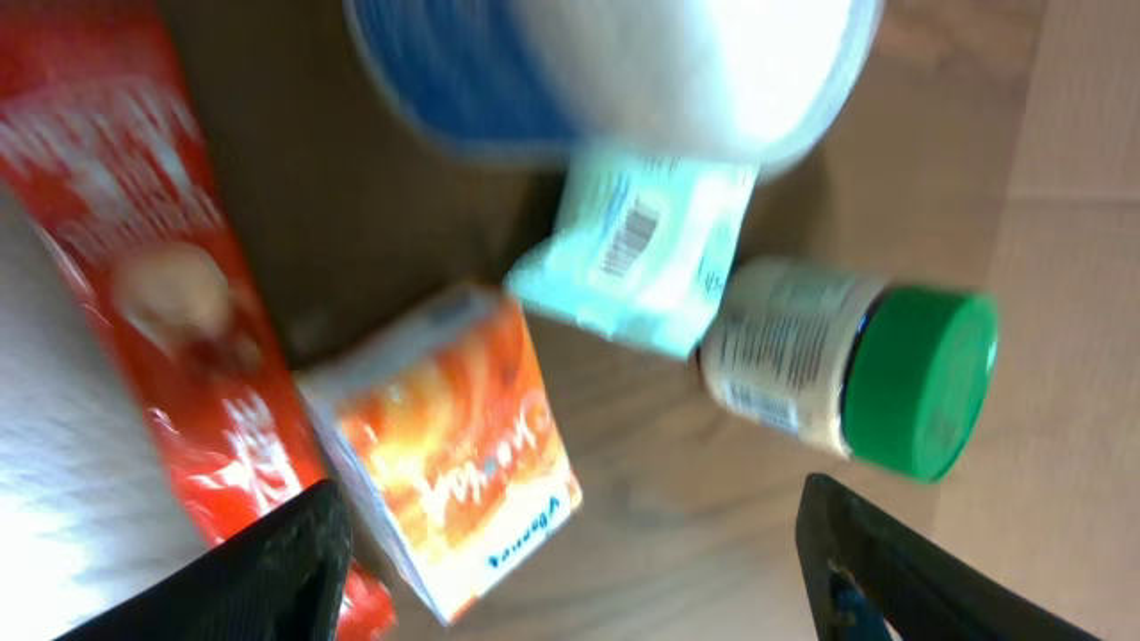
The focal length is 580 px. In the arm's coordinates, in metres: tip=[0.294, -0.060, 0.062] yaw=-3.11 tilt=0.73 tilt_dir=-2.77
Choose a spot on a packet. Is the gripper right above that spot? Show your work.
Packet: pixel (104, 168)
Going straight down, the gripper lands at: (430, 439)
Offset right in the image ~ -0.051 m
Offset up in the image ~ 0.058 m
Image right, in the arm's axes = (cos(yaw), sin(yaw)) = (cos(-3.11), sin(-3.11)) = (-1.000, -0.032)
Image up, in the arm's axes = (-sin(yaw), cos(yaw)) = (0.032, -1.000)
Move = offset right * image right + offset up * image up = -0.051 * (-1.000, -0.032) + 0.058 * (0.032, -1.000) = (0.053, -0.056) m
Goal = tip + move = (0.294, -0.060) + (0.053, -0.056) = (0.347, -0.116) m
Length of the move = sqrt(0.053**2 + (-0.056)**2) = 0.077 m
Lined up (within 0.02 m)? 0.077 >= 0.02, so no
